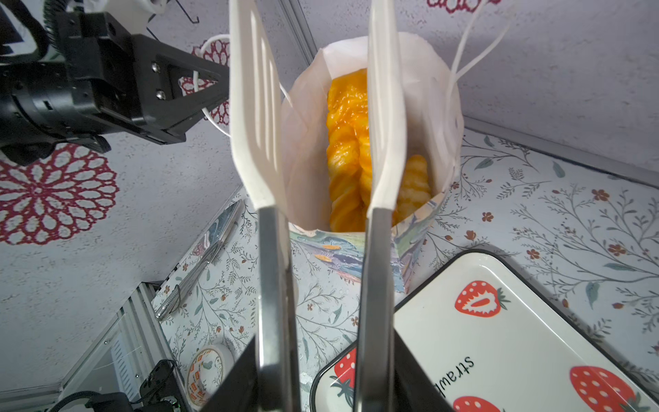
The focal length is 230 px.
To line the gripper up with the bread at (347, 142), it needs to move 1 inch right.
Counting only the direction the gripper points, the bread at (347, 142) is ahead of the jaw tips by 9 inches.
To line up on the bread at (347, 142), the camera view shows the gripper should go up.
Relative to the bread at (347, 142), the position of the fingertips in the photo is lower.
